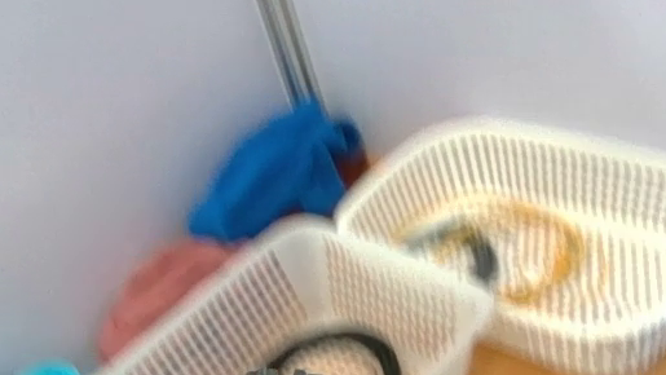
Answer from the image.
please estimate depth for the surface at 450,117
Roughly 98.2cm.
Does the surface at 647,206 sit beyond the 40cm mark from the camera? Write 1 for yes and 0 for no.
1
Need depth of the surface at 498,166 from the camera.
Roughly 95.2cm.
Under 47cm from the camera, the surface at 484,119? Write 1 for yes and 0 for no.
0
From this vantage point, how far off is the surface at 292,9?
Roughly 105.4cm.
